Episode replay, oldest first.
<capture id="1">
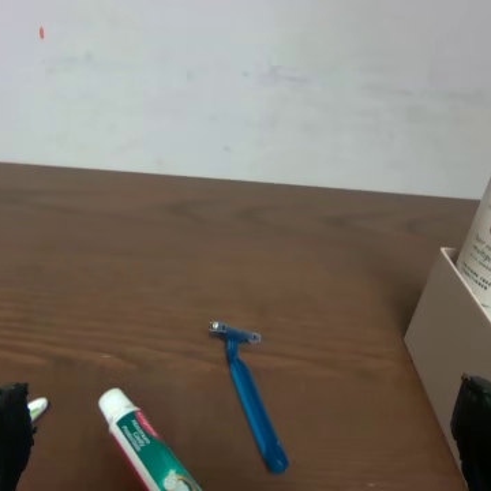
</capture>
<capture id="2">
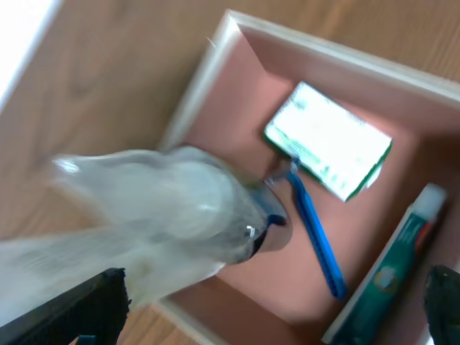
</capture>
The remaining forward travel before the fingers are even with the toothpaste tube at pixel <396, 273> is 0.10 m.
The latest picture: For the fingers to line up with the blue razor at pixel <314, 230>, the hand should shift 0.04 m to the right.
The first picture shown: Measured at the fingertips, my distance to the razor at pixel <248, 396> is 0.22 m.
